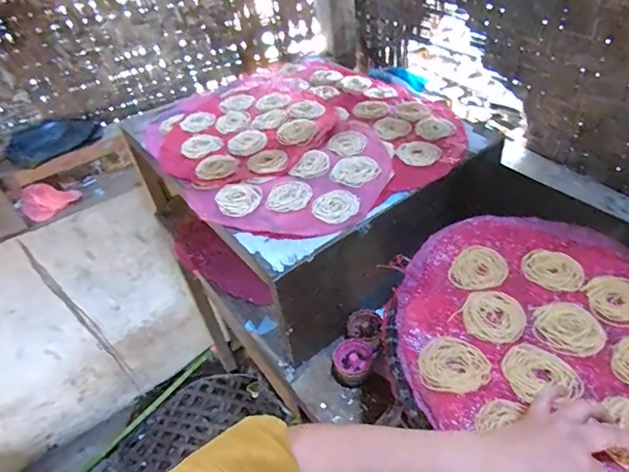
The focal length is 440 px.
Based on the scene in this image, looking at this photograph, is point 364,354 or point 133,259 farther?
point 133,259

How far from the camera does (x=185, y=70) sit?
4.082 feet

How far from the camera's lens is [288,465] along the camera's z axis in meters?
0.35

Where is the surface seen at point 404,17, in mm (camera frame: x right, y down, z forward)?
(248, -598, 1190)

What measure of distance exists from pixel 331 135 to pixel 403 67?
1.982 feet

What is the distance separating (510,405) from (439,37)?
1307mm

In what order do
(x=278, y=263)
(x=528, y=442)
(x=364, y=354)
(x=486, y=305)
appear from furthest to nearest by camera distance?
(x=364, y=354), (x=278, y=263), (x=486, y=305), (x=528, y=442)

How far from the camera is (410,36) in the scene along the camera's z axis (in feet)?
3.95

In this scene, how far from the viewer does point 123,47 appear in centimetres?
117.4

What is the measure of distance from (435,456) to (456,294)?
23.7 cm

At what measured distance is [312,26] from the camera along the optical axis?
1364 millimetres

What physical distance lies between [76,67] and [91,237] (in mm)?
419

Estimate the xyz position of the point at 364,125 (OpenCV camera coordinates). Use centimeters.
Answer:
(9.9, -21.5, 85.0)

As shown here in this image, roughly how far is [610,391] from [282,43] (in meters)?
1.25

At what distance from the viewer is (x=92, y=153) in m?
1.10

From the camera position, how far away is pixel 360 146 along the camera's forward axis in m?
0.79

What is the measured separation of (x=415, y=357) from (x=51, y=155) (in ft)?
3.22

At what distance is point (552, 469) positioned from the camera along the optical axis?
329mm

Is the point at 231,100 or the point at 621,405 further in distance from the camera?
the point at 231,100

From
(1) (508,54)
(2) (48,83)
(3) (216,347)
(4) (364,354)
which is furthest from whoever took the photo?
(3) (216,347)

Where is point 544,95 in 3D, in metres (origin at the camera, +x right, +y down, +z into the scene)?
(0.495, -0.300, 0.909)

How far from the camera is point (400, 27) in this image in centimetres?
121.9

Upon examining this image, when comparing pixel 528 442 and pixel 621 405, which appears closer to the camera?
pixel 528 442
